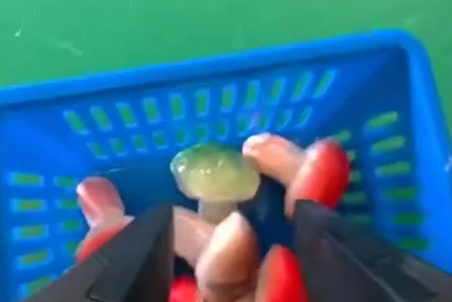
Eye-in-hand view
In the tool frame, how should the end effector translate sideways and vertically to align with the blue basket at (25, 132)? left by 56 millimetres / up by 23 millimetres
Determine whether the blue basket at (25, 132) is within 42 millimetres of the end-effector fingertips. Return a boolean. false
